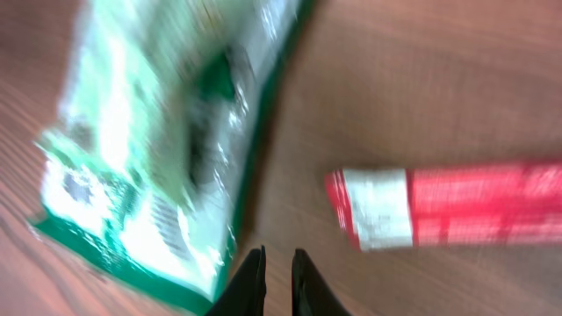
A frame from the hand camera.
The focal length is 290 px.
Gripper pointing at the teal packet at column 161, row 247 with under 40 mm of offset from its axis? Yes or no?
No

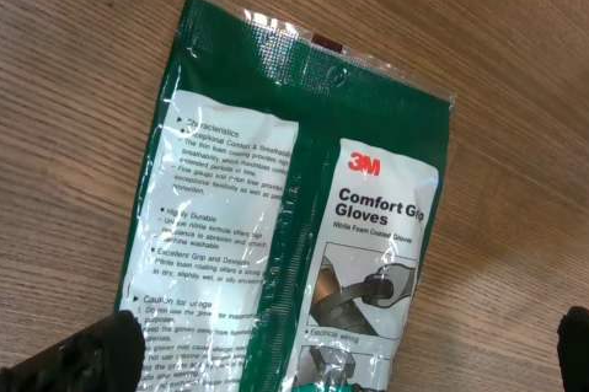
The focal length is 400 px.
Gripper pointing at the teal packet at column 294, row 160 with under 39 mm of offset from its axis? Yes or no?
Yes

